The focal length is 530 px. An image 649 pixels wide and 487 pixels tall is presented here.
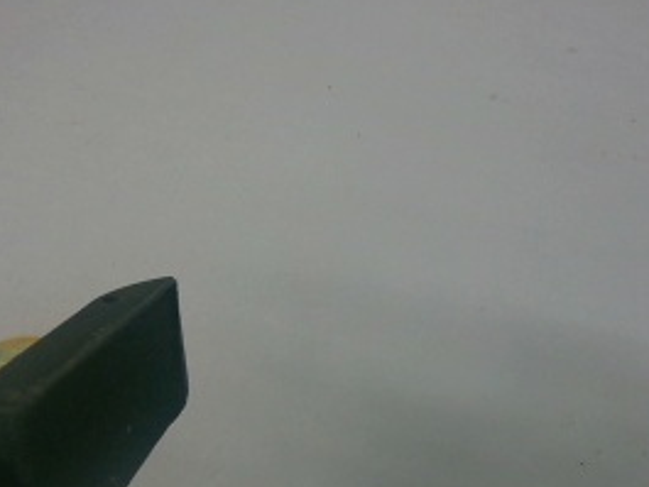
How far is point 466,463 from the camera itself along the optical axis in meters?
0.14

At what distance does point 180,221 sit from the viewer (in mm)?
202

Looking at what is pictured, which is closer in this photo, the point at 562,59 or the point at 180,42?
the point at 562,59

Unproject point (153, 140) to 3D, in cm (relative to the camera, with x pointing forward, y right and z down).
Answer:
(23.3, -7.0, -4.3)

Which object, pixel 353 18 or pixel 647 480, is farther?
pixel 353 18

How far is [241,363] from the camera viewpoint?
0.16 meters

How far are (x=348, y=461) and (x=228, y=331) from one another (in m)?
0.06

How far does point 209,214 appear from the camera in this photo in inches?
8.00

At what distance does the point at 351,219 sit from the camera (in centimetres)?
19.5

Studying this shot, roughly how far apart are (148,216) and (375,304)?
0.09m

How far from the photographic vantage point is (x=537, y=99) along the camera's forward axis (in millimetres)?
230

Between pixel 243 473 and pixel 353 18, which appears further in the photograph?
pixel 353 18

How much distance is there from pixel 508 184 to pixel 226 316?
11.5cm

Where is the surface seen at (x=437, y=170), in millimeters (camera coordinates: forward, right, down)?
(207, 45, -29)

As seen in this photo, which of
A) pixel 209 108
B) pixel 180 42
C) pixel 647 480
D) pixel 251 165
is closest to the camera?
pixel 647 480

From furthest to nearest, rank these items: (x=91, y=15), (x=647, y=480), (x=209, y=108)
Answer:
(x=91, y=15) → (x=209, y=108) → (x=647, y=480)

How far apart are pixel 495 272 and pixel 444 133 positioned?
0.07 meters

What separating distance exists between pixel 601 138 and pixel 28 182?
0.23m

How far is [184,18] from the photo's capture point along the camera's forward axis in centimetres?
29.7

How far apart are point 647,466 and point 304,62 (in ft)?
0.71

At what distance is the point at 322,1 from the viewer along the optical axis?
295mm

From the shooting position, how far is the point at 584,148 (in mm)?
208

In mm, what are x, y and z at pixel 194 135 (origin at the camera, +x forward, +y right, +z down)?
(233, -53, -45)
